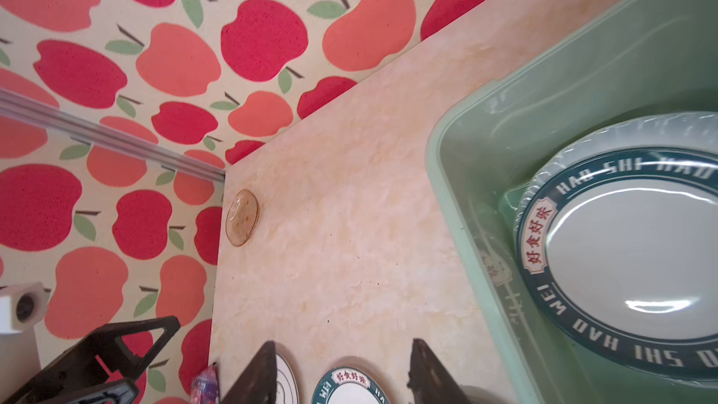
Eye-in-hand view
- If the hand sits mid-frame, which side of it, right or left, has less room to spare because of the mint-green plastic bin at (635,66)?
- right
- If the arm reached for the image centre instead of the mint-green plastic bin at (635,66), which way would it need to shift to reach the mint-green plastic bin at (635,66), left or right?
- right
